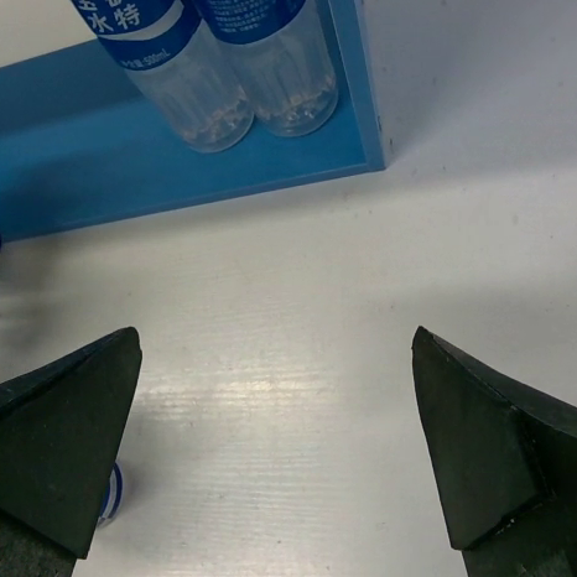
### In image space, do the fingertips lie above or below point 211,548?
above

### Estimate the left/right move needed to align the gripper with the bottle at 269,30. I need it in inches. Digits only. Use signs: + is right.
-0.3

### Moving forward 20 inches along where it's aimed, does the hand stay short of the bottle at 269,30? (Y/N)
N

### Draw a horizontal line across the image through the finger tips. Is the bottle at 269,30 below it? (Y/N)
N

